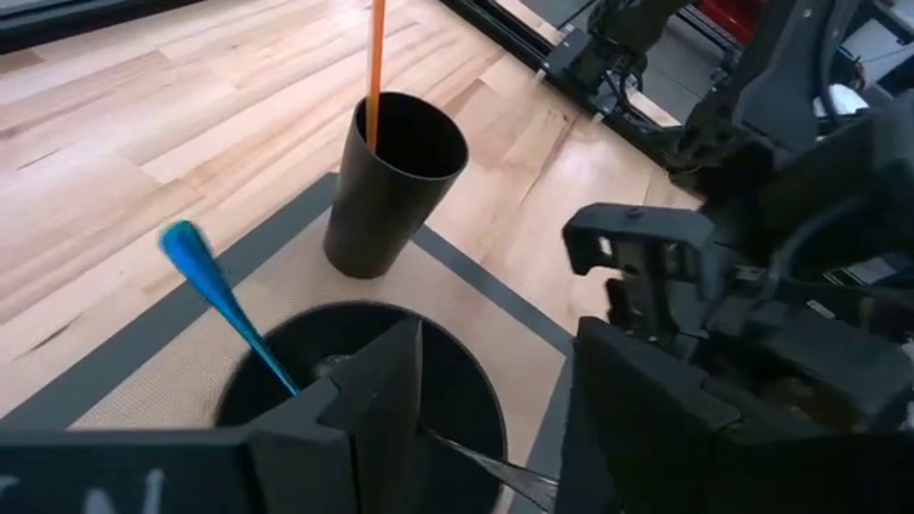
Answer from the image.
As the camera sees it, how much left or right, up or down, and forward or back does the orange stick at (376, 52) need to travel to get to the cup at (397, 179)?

1.2 cm to the right, then 7.4 cm down, then 0.2 cm forward

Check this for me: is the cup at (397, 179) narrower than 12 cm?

Yes

